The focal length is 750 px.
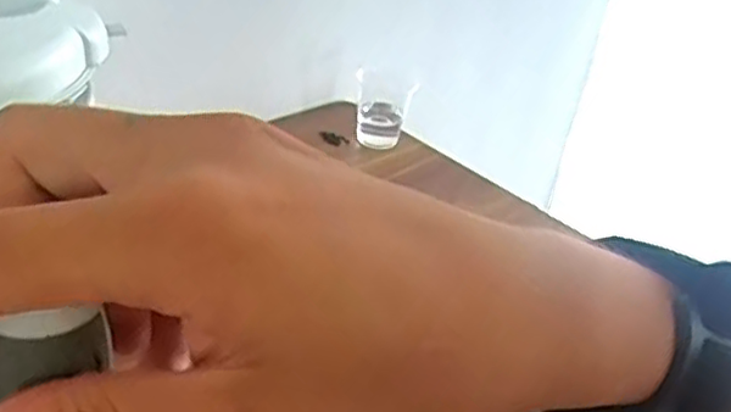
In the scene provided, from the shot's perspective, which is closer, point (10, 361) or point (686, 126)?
point (10, 361)

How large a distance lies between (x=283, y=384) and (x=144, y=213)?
0.042 m

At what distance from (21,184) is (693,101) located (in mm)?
1132

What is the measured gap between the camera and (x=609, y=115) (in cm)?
147.7

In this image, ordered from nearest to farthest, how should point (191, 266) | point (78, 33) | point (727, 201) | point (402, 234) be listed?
1. point (191, 266)
2. point (402, 234)
3. point (78, 33)
4. point (727, 201)

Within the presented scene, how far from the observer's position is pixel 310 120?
2.945 ft

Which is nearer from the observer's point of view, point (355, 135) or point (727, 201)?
point (355, 135)

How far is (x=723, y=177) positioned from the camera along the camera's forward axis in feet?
3.462

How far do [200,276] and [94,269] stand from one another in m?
0.019

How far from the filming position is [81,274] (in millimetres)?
132

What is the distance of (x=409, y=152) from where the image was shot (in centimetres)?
86.3

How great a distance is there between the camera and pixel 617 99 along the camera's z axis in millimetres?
1454

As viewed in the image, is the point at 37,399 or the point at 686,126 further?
the point at 686,126

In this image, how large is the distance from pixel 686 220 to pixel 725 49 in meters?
0.313

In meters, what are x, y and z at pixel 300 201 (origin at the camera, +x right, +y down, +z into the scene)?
(-0.013, -0.001, 0.148)

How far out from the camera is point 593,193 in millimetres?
1563

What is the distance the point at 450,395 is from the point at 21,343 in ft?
0.279

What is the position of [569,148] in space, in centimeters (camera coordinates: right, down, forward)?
(45.0, -12.8, 165.3)

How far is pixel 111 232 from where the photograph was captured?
0.434 ft

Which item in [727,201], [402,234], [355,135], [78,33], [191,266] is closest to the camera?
[191,266]

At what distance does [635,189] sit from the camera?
1.303 m

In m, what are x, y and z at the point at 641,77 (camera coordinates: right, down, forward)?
(0.495, -0.231, 1.344)

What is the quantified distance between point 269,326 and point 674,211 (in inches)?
46.63
